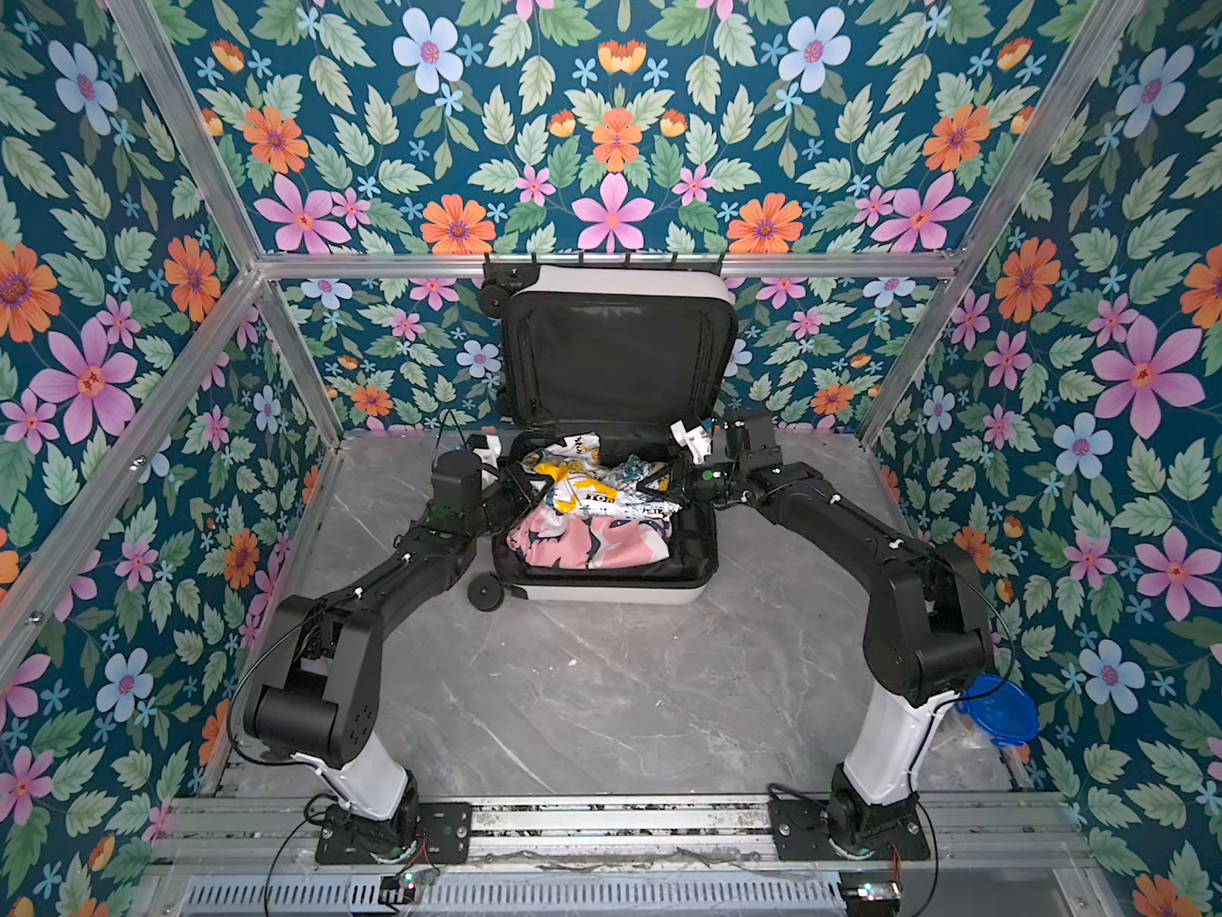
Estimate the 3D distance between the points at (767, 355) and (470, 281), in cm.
59.2
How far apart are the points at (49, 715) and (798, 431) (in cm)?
131.1
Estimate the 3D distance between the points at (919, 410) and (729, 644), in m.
0.608
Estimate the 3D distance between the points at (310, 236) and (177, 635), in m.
0.644
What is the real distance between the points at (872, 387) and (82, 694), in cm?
138.4
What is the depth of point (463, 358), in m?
1.108
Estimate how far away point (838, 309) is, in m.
1.028
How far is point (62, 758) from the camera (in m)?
0.620
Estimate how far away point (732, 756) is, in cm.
81.7
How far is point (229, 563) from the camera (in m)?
0.917
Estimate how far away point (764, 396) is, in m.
1.190
